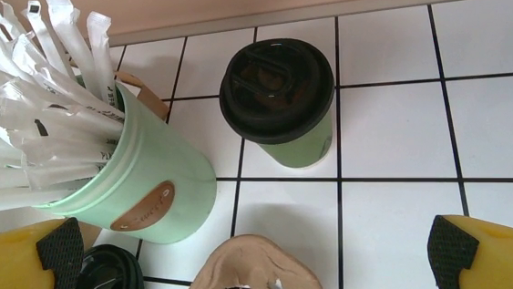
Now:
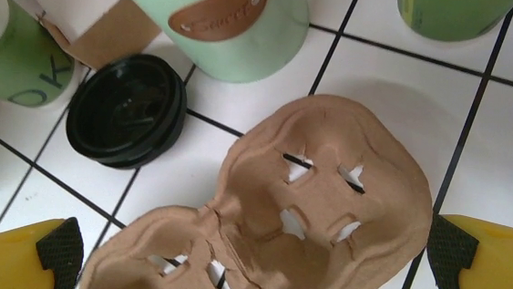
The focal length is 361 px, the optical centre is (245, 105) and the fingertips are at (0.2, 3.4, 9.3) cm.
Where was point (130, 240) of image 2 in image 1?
out of view
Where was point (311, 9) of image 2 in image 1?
[213, 166]
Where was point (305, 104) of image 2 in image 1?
[224, 248]
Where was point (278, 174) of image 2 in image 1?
out of view
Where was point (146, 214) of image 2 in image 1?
out of view
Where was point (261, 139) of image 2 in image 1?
[202, 287]
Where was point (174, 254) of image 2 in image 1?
out of view
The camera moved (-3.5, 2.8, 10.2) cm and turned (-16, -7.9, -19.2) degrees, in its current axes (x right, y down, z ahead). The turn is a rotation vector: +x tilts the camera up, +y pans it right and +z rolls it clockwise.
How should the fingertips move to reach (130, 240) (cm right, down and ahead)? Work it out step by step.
In image 1: out of view, so can't triangulate
Depth by eye ≈ 21.9 cm
Right of the camera = (x − centre x) × depth / focal length = (130 − 245) × 21.9 / 361 = -7.0 cm
Down from the camera = (y − centre y) × depth / focal length = (240 − 105) × 21.9 / 361 = 8.2 cm
Offset = (right, down, depth) − fingertips = (-7.0, 8.2, 21.9) − (0.2, 3.4, 9.3) = (-7.2, 4.8, 12.6) cm
Between the fingers? no
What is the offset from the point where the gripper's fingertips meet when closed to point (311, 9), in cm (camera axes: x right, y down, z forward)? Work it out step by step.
In image 1: (213, 166)
Lens distortion: small
With the camera's turn undone = (213, 166) rotated by (16, 7.9, 19.2) degrees = (261, 61)
Disparity in y = 61 − 9 = 52 px
Pixels from centre = 61 − 105 = -44 px
Depth = (focal length × move down − pixels from centre × move ahead) / disparity = (361 × 2.8 − (-44) × 10.2) / 52 = (1010.8 − (-448.8)) / 52 = 1459.6 / 52 = 28.1 cm
Right of the camera = (x − centre x) × depth / focal length = (311 − 245) × 28.1 / 361 = 5.1 cm
Down from the camera = (y − centre y) × depth / focal length = (9 − 105) × 28.1 / 361 = -7.5 cm
Offset = (right, down, depth) − fingertips = (5.1, -7.5, 28.1) − (0.2, 3.4, 9.3) = (4.9, -10.9, 18.8) cm
Between the fingers? no
